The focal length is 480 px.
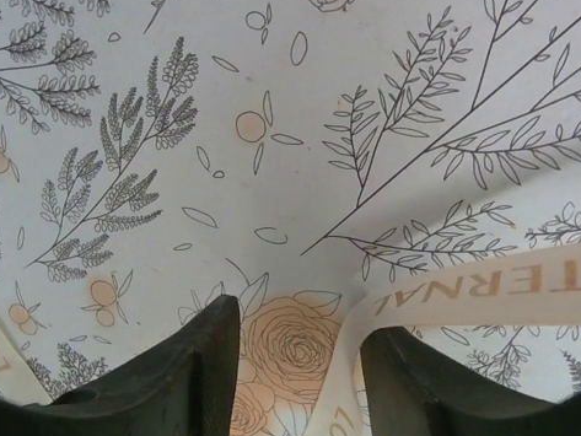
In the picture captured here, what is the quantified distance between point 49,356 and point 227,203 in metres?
0.117

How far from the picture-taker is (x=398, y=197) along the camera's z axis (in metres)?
0.136

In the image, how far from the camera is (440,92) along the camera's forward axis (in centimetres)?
12.4

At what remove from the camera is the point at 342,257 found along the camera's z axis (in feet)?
0.484

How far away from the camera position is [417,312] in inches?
5.45

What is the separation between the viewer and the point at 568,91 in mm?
116

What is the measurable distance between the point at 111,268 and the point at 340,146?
0.097 m

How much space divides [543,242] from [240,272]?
0.300ft

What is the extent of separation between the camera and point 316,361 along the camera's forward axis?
163 millimetres

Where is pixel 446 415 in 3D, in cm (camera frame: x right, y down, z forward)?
(2.1, 2.6, 6.2)

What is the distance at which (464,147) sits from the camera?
12.7 cm

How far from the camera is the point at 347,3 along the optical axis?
124 millimetres

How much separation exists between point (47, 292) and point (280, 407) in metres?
0.103

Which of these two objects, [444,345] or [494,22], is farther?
[444,345]

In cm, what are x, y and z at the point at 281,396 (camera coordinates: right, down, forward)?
(-0.3, 6.5, 17.3)

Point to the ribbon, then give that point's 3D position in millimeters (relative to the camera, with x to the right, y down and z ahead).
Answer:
(520, 278), at (60, 16, 124)

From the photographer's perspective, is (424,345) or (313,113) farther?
(313,113)
